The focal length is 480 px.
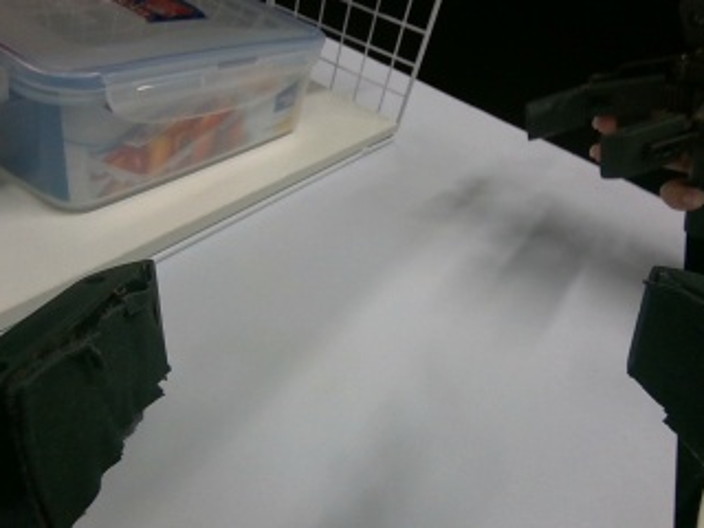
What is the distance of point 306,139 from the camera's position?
34.2cm

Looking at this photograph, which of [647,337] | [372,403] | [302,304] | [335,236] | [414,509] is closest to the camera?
[647,337]

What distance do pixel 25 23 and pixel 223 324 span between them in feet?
0.495

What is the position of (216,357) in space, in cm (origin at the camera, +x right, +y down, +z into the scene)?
(-5.6, 3.9, 19.8)

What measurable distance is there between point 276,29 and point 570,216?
0.901ft

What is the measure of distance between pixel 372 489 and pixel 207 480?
0.058 metres

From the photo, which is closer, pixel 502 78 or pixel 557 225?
pixel 557 225

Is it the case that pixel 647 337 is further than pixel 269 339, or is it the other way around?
pixel 269 339

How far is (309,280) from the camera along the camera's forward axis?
9.85 inches

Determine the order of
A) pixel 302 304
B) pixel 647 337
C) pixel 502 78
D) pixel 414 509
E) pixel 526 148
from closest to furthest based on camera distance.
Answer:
pixel 647 337
pixel 414 509
pixel 302 304
pixel 526 148
pixel 502 78

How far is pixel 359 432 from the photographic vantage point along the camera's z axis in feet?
0.619

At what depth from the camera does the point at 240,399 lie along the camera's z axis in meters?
0.186

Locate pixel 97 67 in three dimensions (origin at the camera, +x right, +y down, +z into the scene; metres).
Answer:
(-0.100, -0.078, 0.187)

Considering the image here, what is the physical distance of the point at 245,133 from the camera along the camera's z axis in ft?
0.955

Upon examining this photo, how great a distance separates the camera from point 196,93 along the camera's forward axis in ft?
0.757

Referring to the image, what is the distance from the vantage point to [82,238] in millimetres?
210

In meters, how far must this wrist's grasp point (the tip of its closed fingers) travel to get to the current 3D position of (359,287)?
0.143

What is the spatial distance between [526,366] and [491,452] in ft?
0.202

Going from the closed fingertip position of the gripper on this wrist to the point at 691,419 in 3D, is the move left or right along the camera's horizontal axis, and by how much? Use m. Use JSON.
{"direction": "right", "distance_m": 0.046}

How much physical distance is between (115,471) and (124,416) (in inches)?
3.88

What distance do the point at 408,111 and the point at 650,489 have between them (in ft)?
1.258

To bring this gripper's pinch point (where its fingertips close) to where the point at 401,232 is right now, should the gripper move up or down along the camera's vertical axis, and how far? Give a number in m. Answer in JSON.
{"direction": "up", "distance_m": 0.028}

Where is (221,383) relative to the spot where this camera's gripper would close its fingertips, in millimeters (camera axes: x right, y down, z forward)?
(-61, 40, 75)

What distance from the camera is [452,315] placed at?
10.19 inches

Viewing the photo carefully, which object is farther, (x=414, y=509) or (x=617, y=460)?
(x=617, y=460)

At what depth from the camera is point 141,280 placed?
8.1 cm

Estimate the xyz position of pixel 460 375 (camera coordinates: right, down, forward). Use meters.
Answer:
(0.052, 0.053, 0.226)
